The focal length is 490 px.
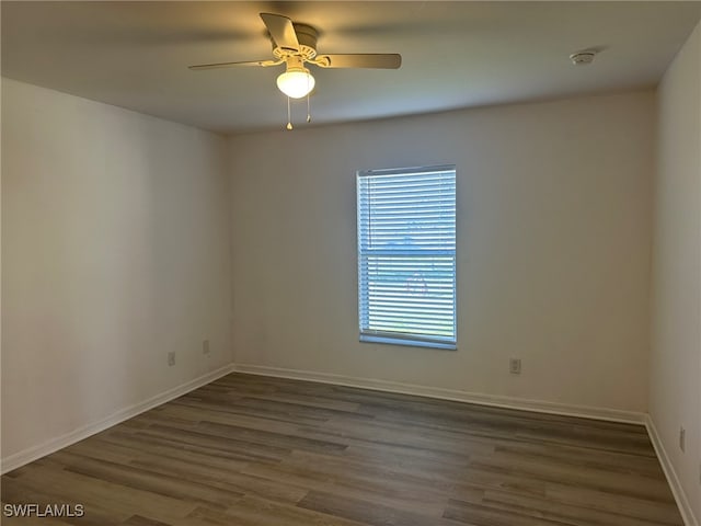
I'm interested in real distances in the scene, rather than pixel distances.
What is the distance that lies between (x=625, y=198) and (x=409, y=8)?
231 cm

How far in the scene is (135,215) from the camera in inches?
153

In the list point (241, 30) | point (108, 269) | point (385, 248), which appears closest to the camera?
point (241, 30)

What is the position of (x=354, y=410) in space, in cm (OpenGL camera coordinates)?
(3, -117, -391)

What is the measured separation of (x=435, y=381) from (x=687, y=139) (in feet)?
8.41

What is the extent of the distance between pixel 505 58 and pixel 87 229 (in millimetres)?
2967

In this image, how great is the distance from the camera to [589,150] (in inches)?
141

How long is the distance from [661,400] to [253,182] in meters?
3.77

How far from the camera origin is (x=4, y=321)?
9.71 ft

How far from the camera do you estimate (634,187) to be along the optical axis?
349cm

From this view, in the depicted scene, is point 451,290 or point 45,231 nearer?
point 45,231

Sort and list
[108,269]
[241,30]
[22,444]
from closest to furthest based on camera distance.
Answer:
[241,30]
[22,444]
[108,269]

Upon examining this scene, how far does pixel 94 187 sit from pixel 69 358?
1.21 meters

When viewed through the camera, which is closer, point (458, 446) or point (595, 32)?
point (595, 32)

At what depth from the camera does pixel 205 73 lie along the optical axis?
2930mm

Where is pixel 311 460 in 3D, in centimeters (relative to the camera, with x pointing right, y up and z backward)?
(-24, -123, -307)

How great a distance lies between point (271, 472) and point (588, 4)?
9.50 feet

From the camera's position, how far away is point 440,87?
3.28 m

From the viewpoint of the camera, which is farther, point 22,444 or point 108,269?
point 108,269

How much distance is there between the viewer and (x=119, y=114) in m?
3.71

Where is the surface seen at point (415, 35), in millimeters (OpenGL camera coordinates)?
(318, 1111, -2402)

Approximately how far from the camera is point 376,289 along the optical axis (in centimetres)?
444

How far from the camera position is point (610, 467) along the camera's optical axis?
9.61 ft
